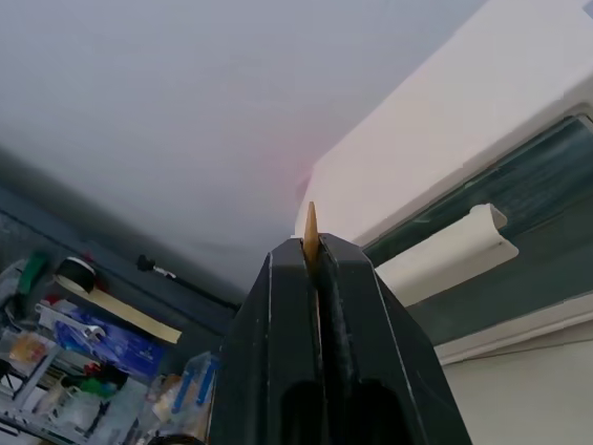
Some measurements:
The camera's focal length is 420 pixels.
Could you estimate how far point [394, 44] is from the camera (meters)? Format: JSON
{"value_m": 0.533}

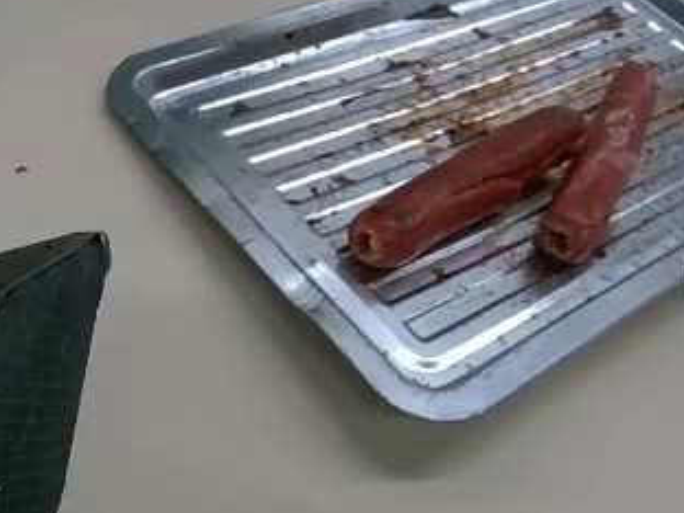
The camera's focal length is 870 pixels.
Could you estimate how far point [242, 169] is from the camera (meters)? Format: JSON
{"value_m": 0.219}

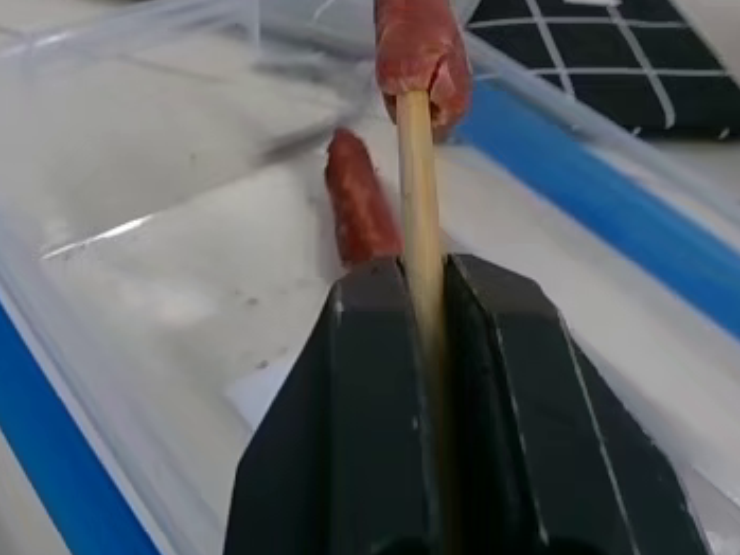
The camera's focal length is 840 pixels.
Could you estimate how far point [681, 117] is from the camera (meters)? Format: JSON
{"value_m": 0.308}

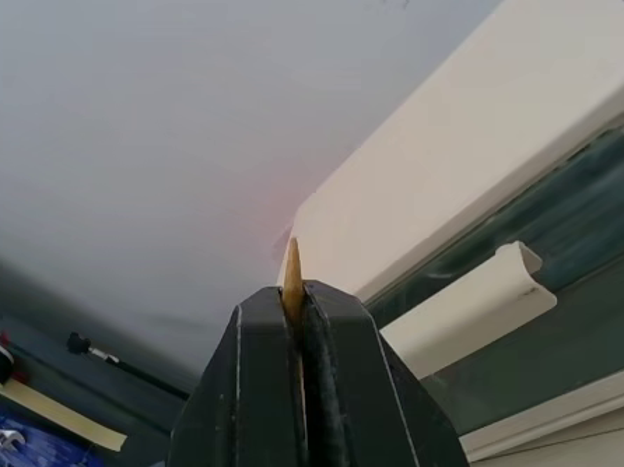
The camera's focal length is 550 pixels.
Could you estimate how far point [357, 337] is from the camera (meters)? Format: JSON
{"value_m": 0.075}

